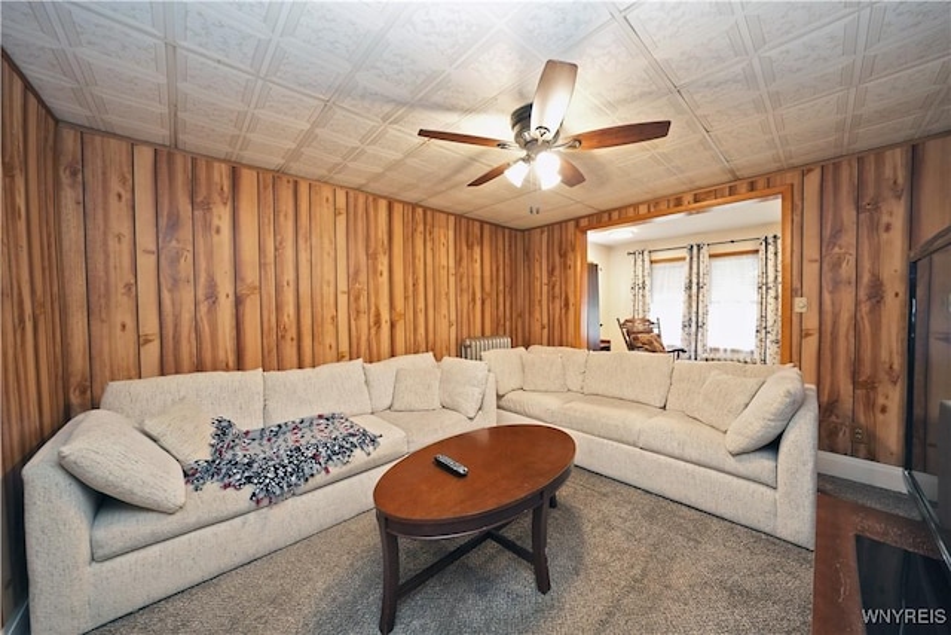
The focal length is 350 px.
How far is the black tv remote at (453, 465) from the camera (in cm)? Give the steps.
Opposite edges: (434, 456), (468, 474)
Actual size ≈ 19.5 cm
Size in the image = √((468 − 434)² + (474 − 456)²) = 38 px
Depth = focal length × actual size ÷ size in the image = 350 × 19.5 ÷ 38 = 179.6 cm
